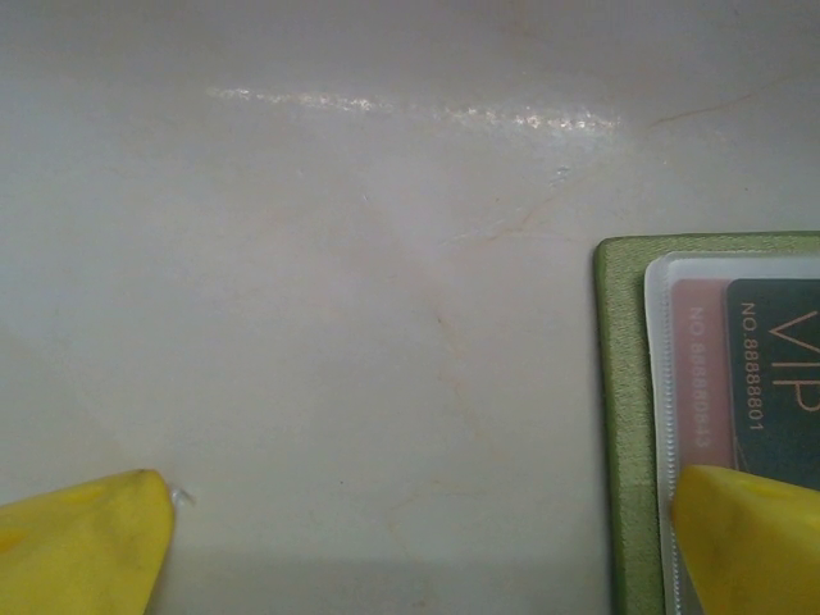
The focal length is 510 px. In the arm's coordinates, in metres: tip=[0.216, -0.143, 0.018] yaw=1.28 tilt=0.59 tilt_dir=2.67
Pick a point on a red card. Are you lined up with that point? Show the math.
Red card: pixel (702, 385)
Going straight down, the gripper lands at: (415, 486)
Error right in the picture ≈ 0.057 m
Error up in the picture ≈ 0.019 m
Picture right, in the arm's axes = (cos(yaw), sin(yaw)) = (cos(1.28), sin(1.28)) = (0.287, 0.958)
Picture up, in the arm's axes = (-sin(yaw), cos(yaw)) = (-0.958, 0.287)
Move = error right × picture right + error up × picture up = 0.057 × (0.287, 0.958) + 0.019 × (-0.958, 0.287) = (-0.002, 0.060) m
New position = tip + move = (0.216, -0.143) + (-0.002, 0.060) = (0.214, -0.083) m
Distance to move = √((-0.002)² + 0.060²) = 0.060 m
Lined up (within 0.02 m)? 0.060 ≥ 0.02, so no
